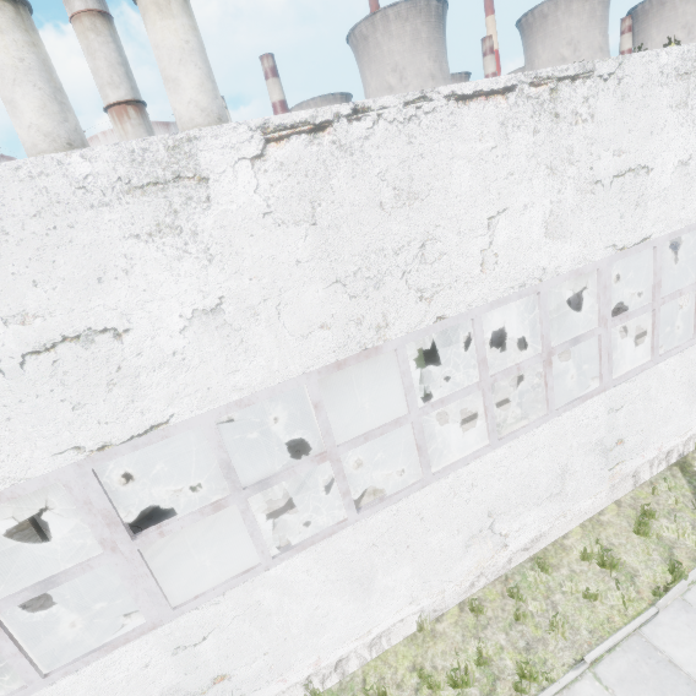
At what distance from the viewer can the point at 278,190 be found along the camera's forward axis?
14.0 ft

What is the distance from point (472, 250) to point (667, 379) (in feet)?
18.7

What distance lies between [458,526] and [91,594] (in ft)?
28.7

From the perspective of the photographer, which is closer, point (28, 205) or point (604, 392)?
point (28, 205)

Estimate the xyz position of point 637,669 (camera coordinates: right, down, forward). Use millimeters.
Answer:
(4121, 4568, 5490)

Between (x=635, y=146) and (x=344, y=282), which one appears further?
(x=635, y=146)

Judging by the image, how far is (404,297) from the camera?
203 inches

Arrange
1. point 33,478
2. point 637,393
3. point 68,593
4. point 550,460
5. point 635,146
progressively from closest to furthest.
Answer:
point 33,478 < point 635,146 < point 550,460 < point 637,393 < point 68,593

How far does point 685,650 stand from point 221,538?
30.0 ft

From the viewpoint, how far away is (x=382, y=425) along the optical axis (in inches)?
219

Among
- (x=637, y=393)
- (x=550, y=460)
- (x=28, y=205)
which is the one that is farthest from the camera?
(x=637, y=393)

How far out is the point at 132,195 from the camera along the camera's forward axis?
379cm

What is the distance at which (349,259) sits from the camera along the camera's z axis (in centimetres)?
475

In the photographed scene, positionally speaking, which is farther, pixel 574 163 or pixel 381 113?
pixel 574 163

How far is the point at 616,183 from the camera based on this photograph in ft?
19.9

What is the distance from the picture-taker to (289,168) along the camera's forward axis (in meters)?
4.25

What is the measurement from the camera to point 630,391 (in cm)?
745

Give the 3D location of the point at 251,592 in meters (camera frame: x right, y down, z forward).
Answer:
(-1.30, 3.31, 5.33)

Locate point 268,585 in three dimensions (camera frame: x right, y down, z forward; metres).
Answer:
(-1.08, 3.26, 5.40)

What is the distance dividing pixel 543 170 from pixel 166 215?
16.3 ft

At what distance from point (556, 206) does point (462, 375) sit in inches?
377

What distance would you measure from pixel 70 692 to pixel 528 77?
9.49 metres

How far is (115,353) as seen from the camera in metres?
4.05
